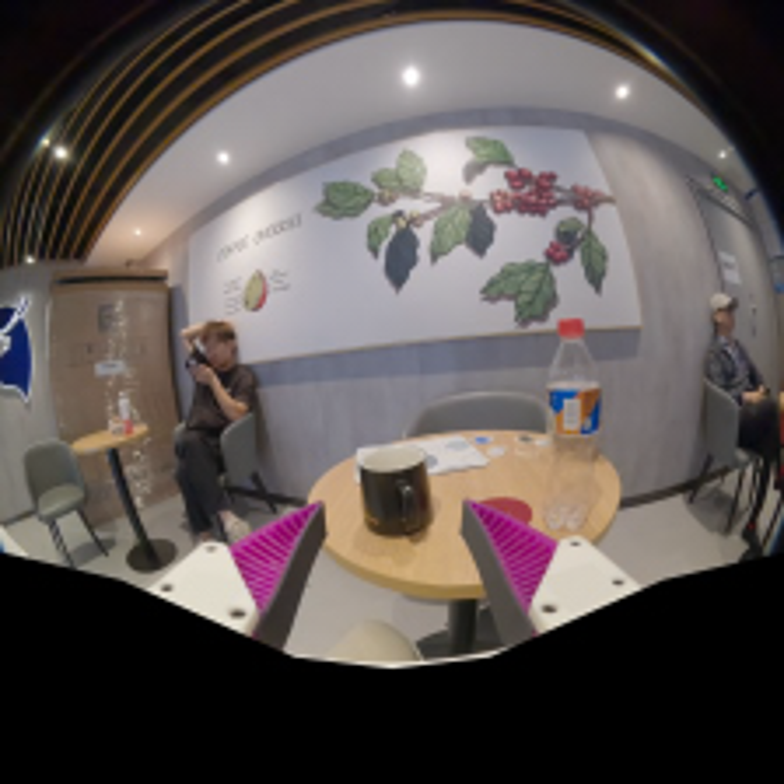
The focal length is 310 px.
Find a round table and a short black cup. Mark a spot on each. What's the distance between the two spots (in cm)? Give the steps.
Round table: at (421, 561), depth ≈ 31.3 cm
Short black cup: at (393, 491), depth ≈ 36.0 cm
Offset across the image ≈ 8.1 cm
Depth offset = 36.0 - 31.3 = 4.7 cm
Distance = sqrt(offset across the image^2 + depth offset^2) = sqrt(8.1^2 + 4.7^2) = 9.4 cm
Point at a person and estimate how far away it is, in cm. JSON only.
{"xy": [215, 414], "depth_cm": 176.6}
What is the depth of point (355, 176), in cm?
141.1
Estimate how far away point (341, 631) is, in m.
0.972
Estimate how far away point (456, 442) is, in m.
0.712
